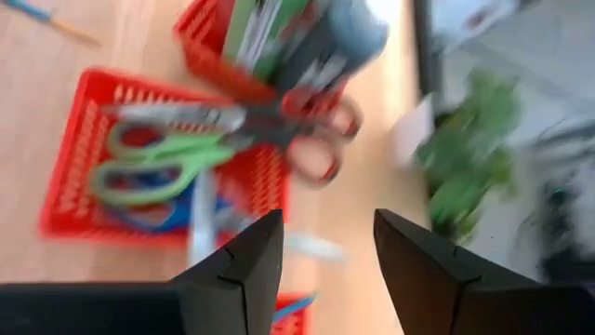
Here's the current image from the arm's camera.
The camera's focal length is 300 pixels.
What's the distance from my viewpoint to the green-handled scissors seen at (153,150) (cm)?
22.3 centimetres
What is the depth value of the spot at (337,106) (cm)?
28.3 centimetres
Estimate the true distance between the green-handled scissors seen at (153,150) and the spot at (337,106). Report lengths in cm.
16.2 centimetres
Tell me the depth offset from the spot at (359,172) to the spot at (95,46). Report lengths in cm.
-9.2 centimetres
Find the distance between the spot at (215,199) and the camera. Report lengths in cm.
22.9 centimetres
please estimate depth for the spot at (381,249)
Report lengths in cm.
9.7 centimetres
